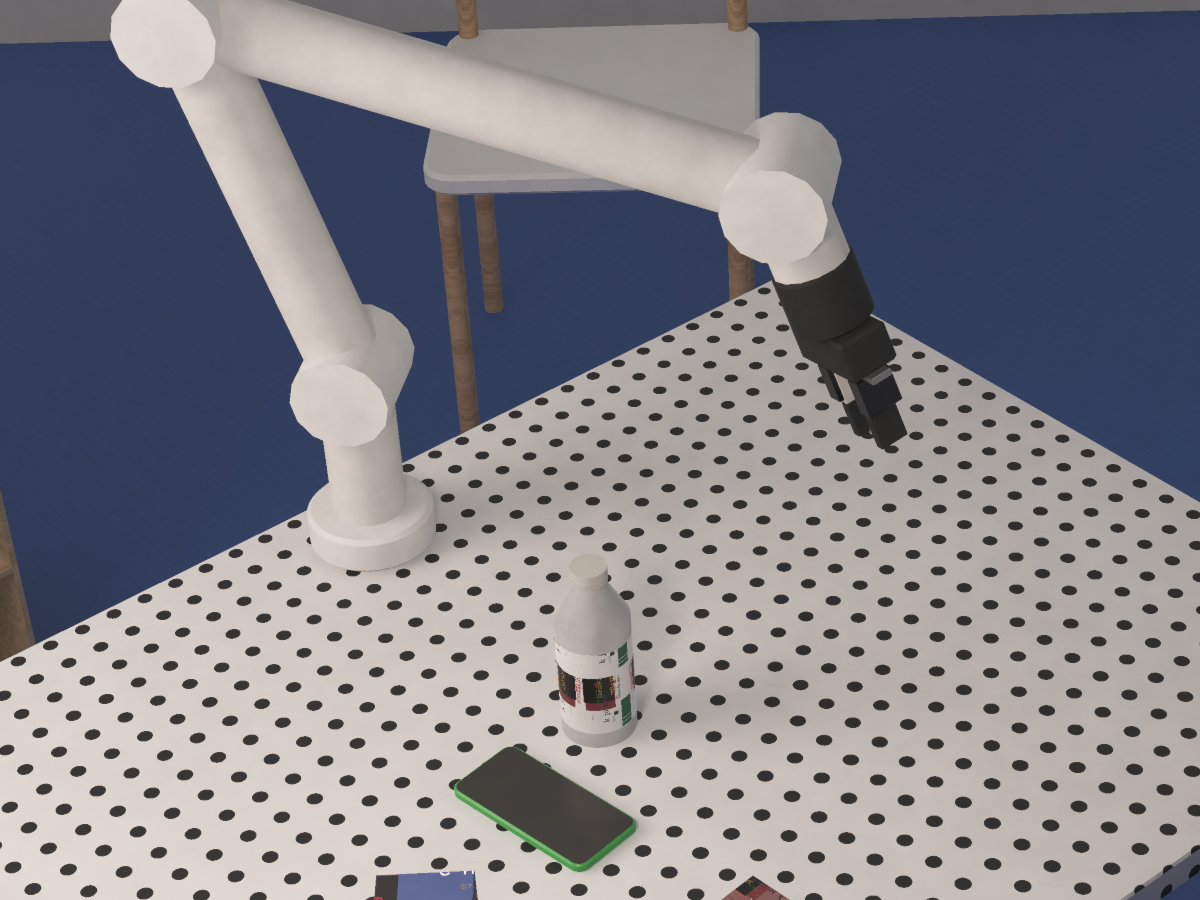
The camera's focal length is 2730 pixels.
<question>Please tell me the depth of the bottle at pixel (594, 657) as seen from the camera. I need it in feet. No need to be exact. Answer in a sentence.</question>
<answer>It's about 7 feet away.</answer>
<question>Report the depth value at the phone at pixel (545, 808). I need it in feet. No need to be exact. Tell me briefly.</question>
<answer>Around 7 feet.</answer>
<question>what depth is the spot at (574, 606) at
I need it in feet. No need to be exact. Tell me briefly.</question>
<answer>Roughly 7 feet from the viewpoint.</answer>
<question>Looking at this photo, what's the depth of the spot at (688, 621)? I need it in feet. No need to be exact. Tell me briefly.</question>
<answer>Maybe 8 feet.</answer>
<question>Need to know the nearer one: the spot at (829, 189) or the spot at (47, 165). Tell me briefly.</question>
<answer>the spot at (829, 189)</answer>
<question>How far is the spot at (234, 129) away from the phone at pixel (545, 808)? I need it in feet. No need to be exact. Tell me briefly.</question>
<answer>2 feet</answer>
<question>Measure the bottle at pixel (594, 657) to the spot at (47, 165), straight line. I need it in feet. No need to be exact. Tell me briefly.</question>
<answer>~9 feet</answer>
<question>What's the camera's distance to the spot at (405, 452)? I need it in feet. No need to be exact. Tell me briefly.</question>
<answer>Around 13 feet.</answer>
